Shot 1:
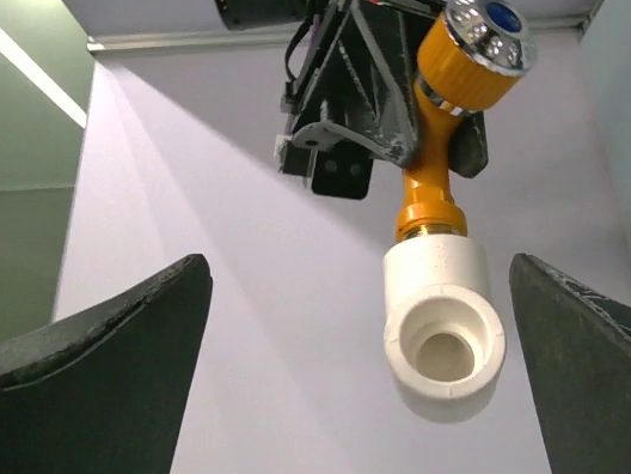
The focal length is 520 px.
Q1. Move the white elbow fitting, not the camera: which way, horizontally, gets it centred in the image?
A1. left

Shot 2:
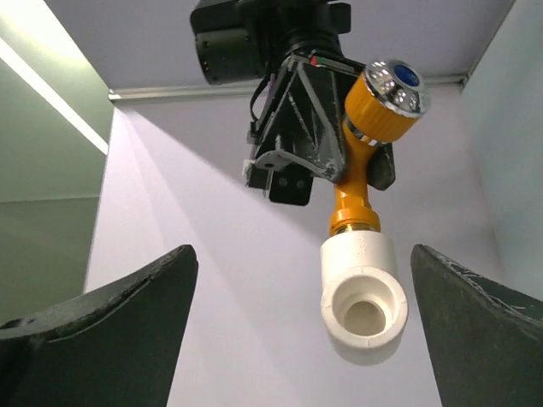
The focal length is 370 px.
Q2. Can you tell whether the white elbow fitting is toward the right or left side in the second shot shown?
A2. right

